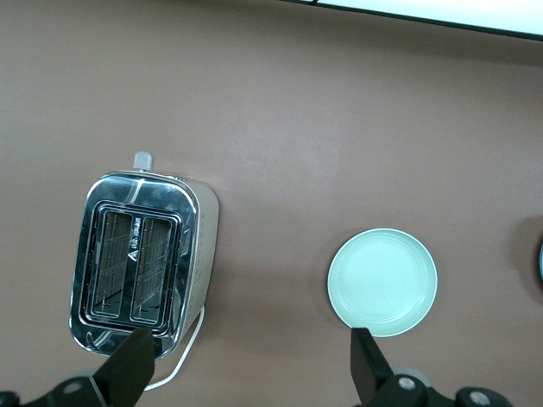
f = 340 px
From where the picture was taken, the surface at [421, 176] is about 24.3 in away.
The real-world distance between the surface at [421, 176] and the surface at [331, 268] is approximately 9.4 in.
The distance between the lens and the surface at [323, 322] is 24.5 in.
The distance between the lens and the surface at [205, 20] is 24.2 in.
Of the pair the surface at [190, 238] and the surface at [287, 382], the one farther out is the surface at [287, 382].
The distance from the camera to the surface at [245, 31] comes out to 24.2 in.
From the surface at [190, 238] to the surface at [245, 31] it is 15.9 in.
